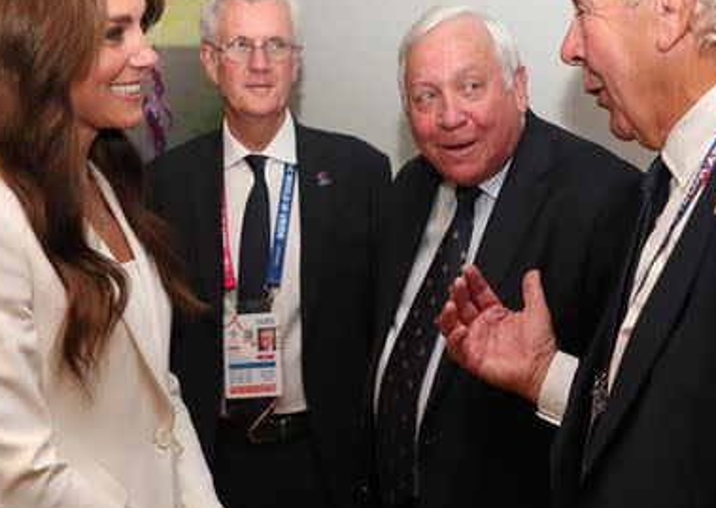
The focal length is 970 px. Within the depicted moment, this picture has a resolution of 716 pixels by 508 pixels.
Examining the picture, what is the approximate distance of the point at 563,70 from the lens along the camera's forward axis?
8.40 feet

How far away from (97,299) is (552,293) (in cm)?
104

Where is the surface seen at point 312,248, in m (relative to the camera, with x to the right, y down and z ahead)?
(-0.12, -0.01, 2.50)

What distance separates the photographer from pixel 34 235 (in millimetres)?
1326

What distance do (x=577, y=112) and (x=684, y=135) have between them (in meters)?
1.29

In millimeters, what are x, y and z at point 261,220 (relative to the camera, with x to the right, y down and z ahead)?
(-250, -88, 2547)

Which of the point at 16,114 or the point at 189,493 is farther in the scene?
the point at 189,493

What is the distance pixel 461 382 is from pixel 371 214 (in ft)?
2.22

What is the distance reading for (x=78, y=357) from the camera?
135 centimetres

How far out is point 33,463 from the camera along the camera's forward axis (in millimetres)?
1246

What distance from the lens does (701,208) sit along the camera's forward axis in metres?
1.09

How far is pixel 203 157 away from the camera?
2.64 m

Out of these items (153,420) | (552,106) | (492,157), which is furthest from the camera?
(552,106)

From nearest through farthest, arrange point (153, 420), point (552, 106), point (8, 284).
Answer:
point (8, 284), point (153, 420), point (552, 106)

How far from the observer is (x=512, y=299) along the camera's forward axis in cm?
205

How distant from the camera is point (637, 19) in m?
1.30

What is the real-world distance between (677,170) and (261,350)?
1361 millimetres

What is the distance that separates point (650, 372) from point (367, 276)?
4.85 ft

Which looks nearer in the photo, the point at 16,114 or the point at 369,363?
the point at 16,114

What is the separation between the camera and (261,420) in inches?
95.7

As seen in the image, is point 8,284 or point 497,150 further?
point 497,150

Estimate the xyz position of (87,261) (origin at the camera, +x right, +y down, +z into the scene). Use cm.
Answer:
(-38, 1, 138)

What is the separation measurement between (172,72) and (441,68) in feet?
6.10
